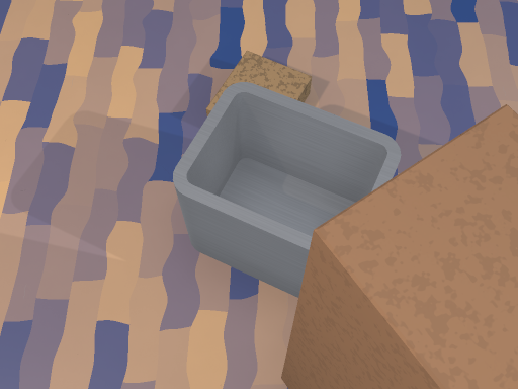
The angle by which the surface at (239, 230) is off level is 90 deg.
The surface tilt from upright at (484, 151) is 90 deg.
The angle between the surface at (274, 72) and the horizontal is 0 deg.
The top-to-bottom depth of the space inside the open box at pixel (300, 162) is 3.2 inches.
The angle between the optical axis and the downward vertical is 27 deg.
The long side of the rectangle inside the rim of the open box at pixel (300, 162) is 4.1 inches.
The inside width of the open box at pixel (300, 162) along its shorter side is 3.0 inches.
